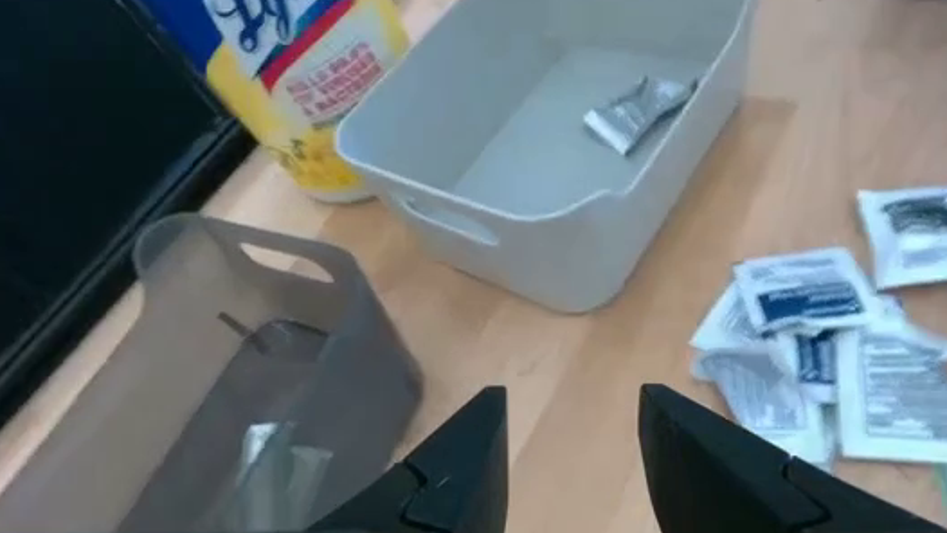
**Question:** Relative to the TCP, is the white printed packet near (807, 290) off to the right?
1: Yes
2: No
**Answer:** 1

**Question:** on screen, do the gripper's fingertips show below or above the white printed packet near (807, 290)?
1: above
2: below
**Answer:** 2

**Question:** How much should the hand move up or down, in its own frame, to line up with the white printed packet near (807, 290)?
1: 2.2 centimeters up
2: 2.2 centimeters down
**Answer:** 2

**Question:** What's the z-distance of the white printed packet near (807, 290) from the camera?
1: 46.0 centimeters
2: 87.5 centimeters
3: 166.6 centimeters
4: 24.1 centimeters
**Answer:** 4

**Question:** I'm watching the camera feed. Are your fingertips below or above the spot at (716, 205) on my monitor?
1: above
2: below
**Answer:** 2

